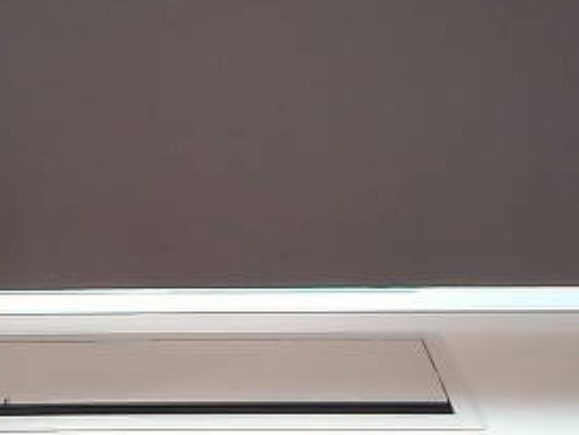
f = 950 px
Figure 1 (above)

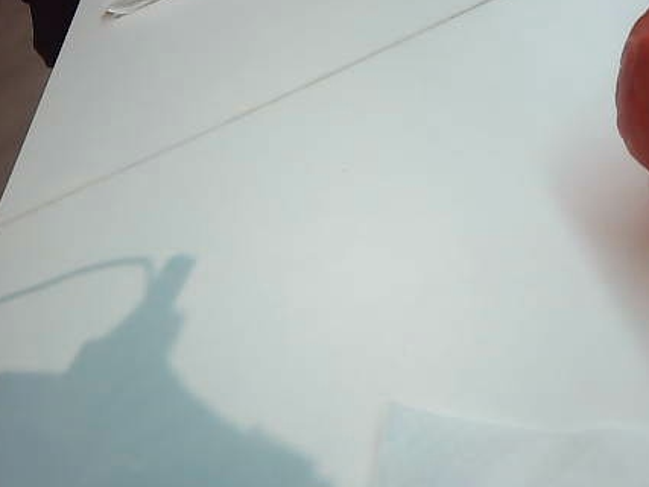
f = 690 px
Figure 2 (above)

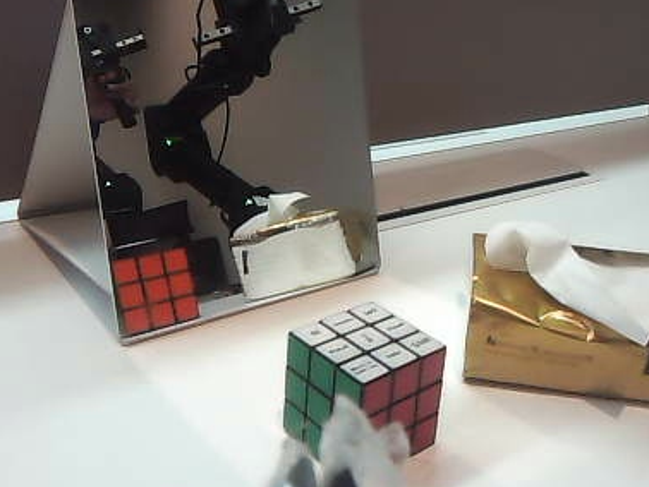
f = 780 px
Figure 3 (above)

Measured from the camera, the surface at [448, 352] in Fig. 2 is 8.4 inches away.
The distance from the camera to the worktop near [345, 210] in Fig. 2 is 11.1 inches.
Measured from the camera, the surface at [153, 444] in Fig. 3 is 15.9 inches away.
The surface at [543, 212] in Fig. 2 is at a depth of 9.2 inches.
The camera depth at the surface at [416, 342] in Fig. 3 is 15.3 inches.
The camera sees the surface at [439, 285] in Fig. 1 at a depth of 26.1 inches.
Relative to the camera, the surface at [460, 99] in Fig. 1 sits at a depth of 24.3 inches.
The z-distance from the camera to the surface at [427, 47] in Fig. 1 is 23.7 inches.
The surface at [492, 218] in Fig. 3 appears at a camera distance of 27.3 inches.
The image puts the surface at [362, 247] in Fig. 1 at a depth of 25.5 inches.
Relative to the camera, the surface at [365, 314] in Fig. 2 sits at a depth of 9.4 inches.
